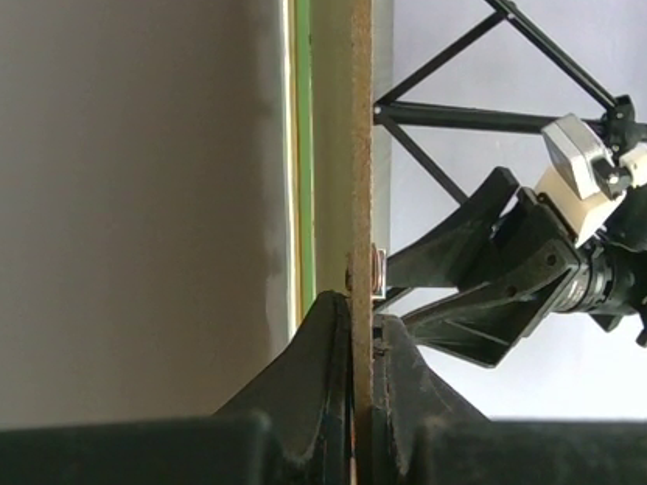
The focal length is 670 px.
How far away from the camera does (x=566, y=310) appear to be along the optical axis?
0.465m

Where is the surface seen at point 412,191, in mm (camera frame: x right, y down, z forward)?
(114, -64, 843)

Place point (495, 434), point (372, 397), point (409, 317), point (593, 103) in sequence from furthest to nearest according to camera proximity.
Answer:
point (593, 103) > point (409, 317) > point (372, 397) > point (495, 434)

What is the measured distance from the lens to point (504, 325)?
1.415ft

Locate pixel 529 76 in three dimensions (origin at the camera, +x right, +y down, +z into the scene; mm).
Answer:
(251, -201, 796)

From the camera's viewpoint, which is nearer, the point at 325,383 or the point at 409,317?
the point at 325,383

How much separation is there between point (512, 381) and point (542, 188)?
53.5 cm

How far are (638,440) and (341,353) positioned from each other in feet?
0.260

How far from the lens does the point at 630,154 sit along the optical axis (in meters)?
0.404

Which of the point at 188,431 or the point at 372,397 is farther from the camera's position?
the point at 372,397

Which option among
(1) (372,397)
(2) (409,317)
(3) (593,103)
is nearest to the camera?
(1) (372,397)

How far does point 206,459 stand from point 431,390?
0.207 feet

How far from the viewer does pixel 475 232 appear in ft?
1.538

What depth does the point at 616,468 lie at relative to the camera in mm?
32

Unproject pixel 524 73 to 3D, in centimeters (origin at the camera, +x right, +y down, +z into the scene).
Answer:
(24.6, -20.5, 79.7)

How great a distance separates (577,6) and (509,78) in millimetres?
114

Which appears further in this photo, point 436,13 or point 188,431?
point 436,13

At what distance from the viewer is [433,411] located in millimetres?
86

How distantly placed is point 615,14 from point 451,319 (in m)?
0.533

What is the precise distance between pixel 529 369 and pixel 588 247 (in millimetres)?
498

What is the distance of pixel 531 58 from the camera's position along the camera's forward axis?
0.789m

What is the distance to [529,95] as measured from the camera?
80.3cm

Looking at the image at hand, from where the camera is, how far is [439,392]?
0.092m
